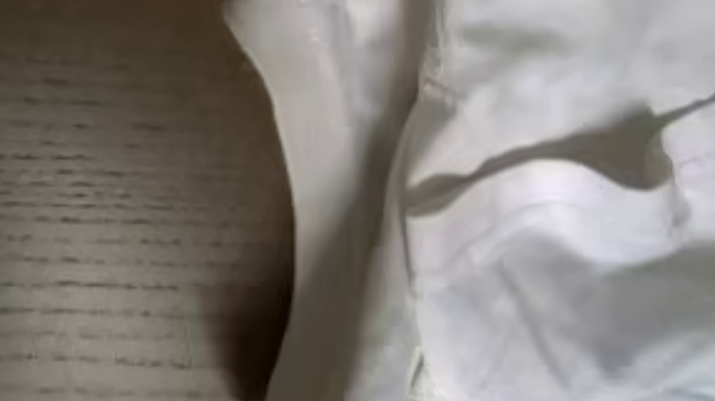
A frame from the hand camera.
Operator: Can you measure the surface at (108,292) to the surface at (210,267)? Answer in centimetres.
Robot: About 2.6 centimetres apart.
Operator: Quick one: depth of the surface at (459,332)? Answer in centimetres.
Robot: About 20.5 centimetres.
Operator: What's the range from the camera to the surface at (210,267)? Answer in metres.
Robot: About 0.200 metres.
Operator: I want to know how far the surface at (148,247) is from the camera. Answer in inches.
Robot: Approximately 7.5 inches.
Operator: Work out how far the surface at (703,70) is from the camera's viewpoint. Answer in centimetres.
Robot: The surface at (703,70) sits about 21.2 centimetres away.
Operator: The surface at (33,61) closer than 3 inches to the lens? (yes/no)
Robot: No.
